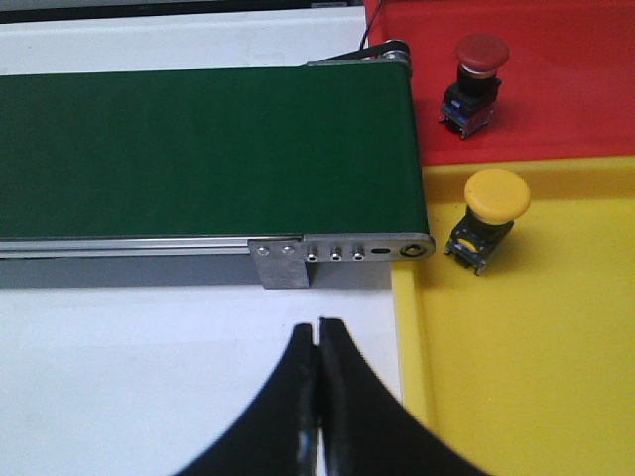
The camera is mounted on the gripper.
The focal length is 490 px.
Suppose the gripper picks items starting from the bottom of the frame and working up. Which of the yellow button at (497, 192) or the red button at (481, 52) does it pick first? the yellow button
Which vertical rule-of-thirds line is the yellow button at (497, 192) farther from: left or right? left
